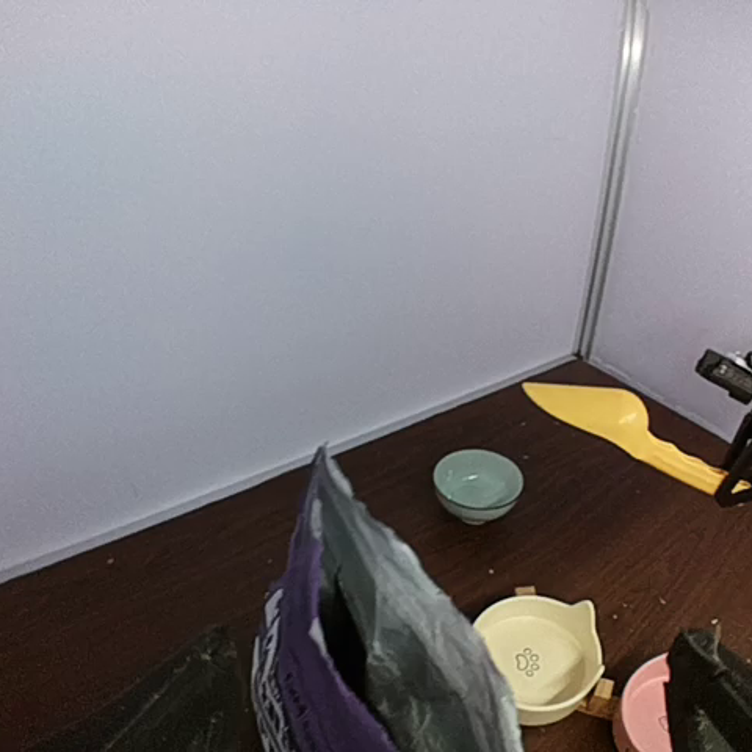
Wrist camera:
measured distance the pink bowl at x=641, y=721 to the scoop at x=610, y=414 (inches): 11.3
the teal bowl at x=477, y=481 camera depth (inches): 26.3
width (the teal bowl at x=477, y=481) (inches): 4.2
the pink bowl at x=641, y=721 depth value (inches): 15.6
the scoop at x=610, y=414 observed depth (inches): 16.1
